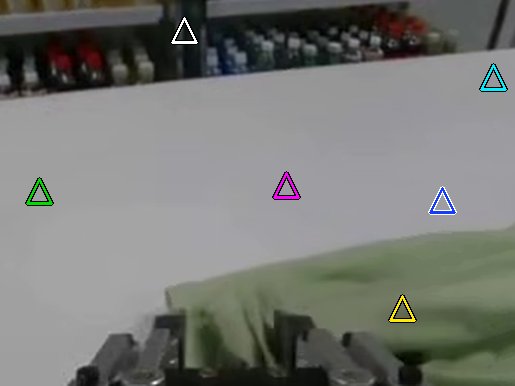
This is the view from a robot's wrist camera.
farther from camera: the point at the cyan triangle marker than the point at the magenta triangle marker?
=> yes
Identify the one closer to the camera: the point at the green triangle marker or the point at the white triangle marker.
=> the point at the green triangle marker
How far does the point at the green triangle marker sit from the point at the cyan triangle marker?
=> ~22 inches
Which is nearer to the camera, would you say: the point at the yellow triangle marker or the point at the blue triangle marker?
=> the point at the yellow triangle marker
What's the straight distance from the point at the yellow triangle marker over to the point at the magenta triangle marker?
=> ~7 inches
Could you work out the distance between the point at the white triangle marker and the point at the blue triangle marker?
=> ~36 inches
